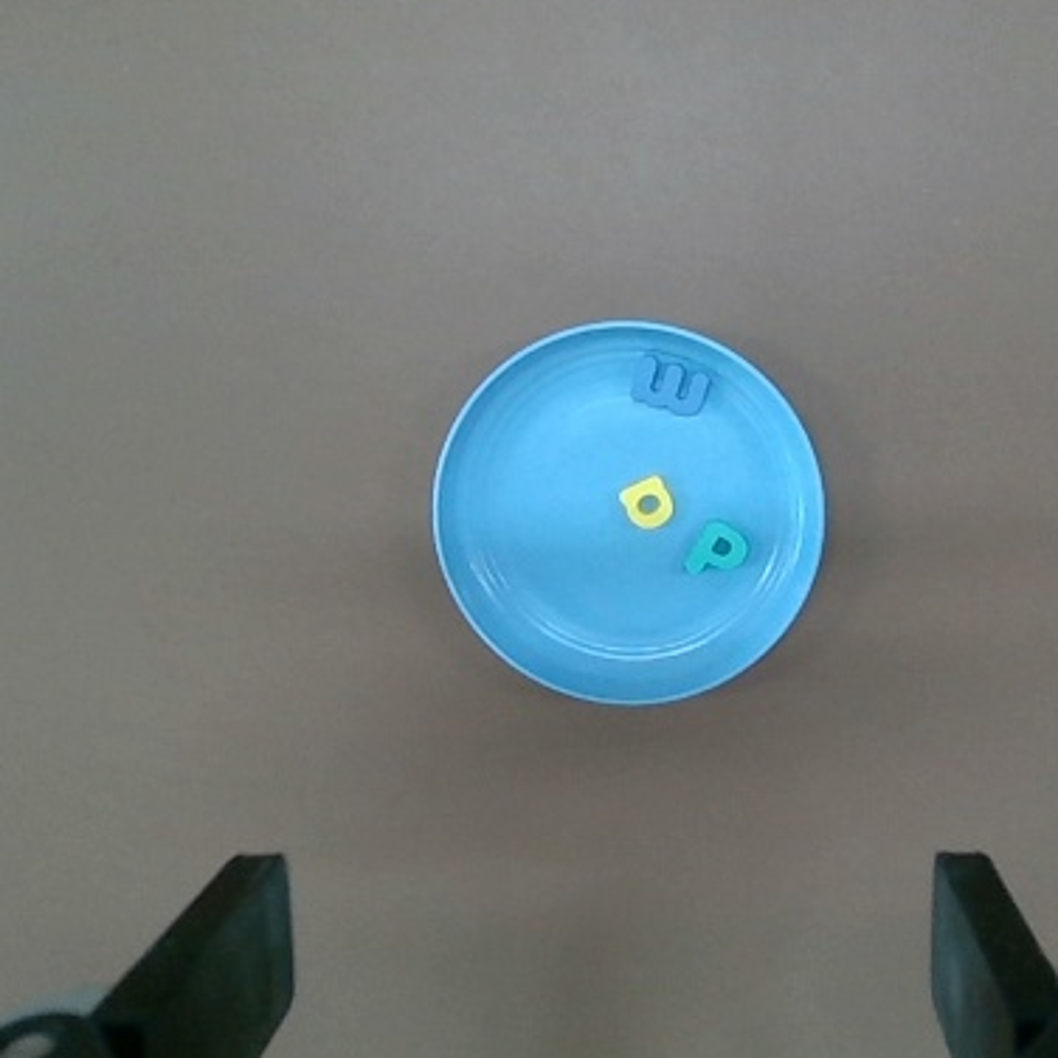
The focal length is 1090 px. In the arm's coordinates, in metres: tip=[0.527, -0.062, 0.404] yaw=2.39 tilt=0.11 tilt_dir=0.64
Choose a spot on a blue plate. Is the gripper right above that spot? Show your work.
Blue plate: pixel (623, 586)
Spot straight below the gripper: (678, 435)
Error right in the image ≈ -0.031 m
Error up in the image ≈ -0.080 m
Image right, in the arm's axes = (cos(yaw), sin(yaw)) = (cos(2.39), sin(2.39)) = (-0.731, 0.683)
Image up, in the arm's axes = (-sin(yaw), cos(yaw)) = (-0.683, -0.731)
Move = error right × image right + error up × image up = -0.031 × (-0.731, 0.683) + (-0.080) × (-0.683, -0.731) = (0.077, 0.037) m
Goal = tip + move = (0.527, -0.062) + (0.077, 0.037) = (0.604, -0.025) m
Distance to move = √(0.077² + 0.037²) = 0.085 m
Lined up (within 0.02 m)? 0.085 ≥ 0.02, so no
